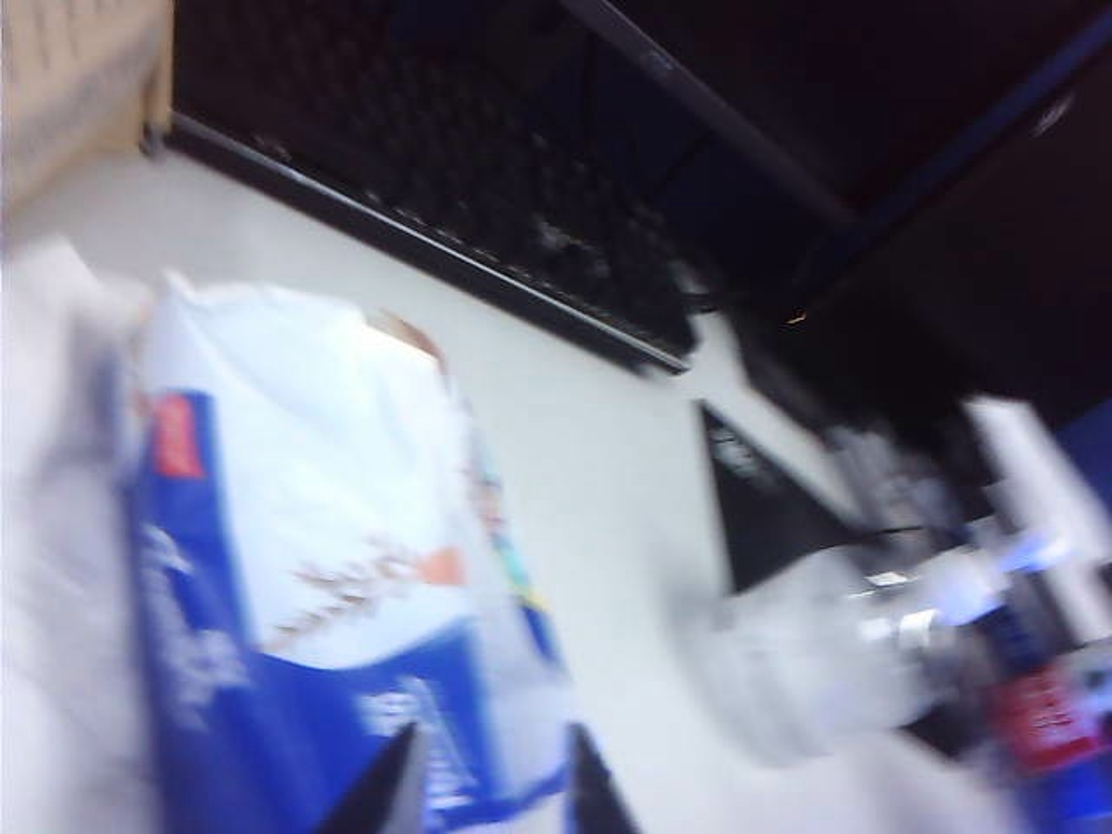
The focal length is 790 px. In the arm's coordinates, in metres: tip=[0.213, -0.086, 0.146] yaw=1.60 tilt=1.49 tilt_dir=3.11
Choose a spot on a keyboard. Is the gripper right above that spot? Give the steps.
Keyboard: at (407, 146)
Spot straight below the gripper: below the image
Error right in the image ≈ -0.039 m
Error up in the image ≈ 0.354 m
Image right, in the arm's axes = (cos(yaw), sin(yaw)) = (cos(1.60), sin(1.60)) = (-0.029, 1.000)
Image up, in the arm's axes = (-sin(yaw), cos(yaw)) = (-1.000, -0.029)
Move = error right × image right + error up × image up = -0.039 × (-0.029, 1.000) + 0.354 × (-1.000, -0.029) = (-0.353, -0.049) m
Goal = tip + move = (0.213, -0.086) + (-0.353, -0.049) = (-0.140, -0.135) m
Distance to move = √((-0.353)² + (-0.049)²) = 0.356 m
Lined up (within 0.02 m)? 0.356 ≥ 0.02, so no
